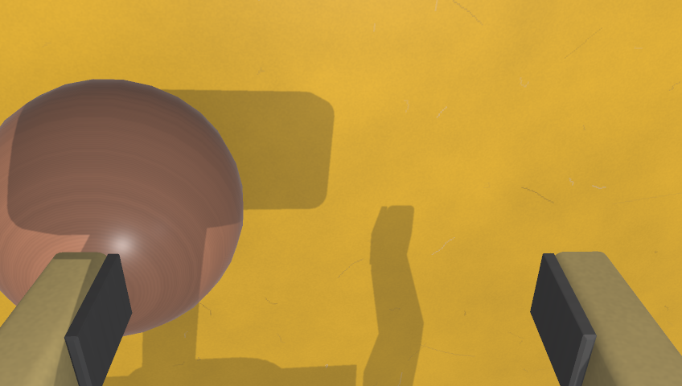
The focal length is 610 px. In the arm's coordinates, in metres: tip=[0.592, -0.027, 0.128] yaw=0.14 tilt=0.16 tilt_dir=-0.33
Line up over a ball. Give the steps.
Ball: pixel (119, 193)
Spot straight below the gripper: (283, 51)
Error right in the picture ≈ -0.039 m
Error up in the picture ≈ -0.007 m
Picture right, in the arm's axes = (cos(yaw), sin(yaw)) = (cos(0.14), sin(0.14)) = (0.990, 0.140)
Picture up, in the arm's axes = (-sin(yaw), cos(yaw)) = (-0.140, 0.990)
Move = error right × picture right + error up × picture up = -0.039 × (0.990, 0.140) + (-0.007) × (-0.140, 0.990) = (-0.038, -0.012) m
New position = tip + move = (0.592, -0.027) + (-0.038, -0.012) = (0.554, -0.039) m
Length of the move = √((-0.038)² + (-0.012)²) = 0.040 m
Lined up already (within 0.02 m)? 0.040 ≥ 0.02, so no
